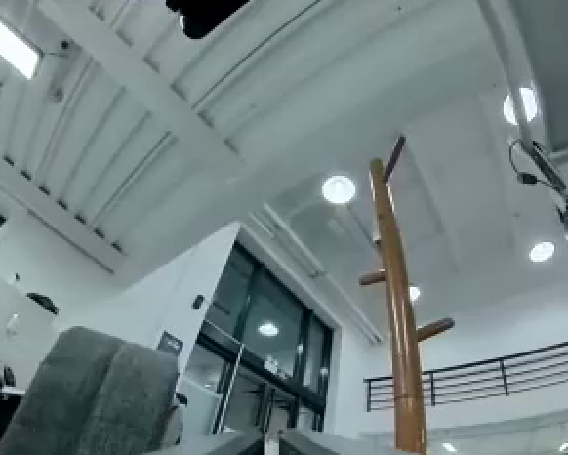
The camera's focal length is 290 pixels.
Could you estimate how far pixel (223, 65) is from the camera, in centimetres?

165.5 centimetres

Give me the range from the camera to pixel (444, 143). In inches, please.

158.2 inches

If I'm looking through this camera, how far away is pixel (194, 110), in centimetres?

183.3 centimetres

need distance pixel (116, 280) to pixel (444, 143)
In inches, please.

183.2 inches

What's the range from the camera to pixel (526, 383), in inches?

154.7 inches

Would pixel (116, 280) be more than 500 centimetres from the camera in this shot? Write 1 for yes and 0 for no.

0

